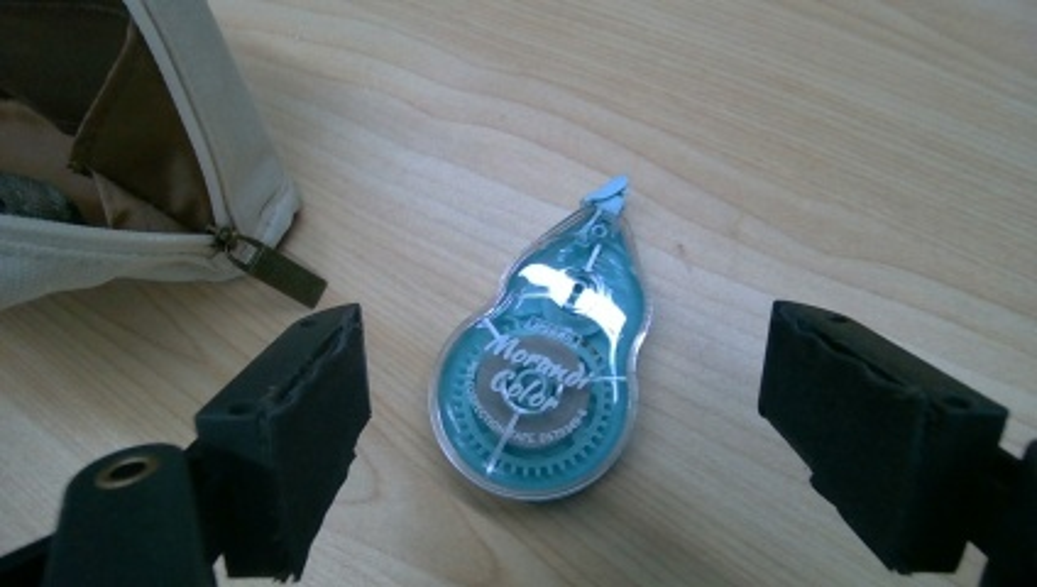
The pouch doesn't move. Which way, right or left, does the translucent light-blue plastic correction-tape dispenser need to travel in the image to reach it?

Left

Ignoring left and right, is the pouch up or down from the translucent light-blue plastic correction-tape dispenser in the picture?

Up

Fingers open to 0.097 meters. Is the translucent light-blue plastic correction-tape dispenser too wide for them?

No

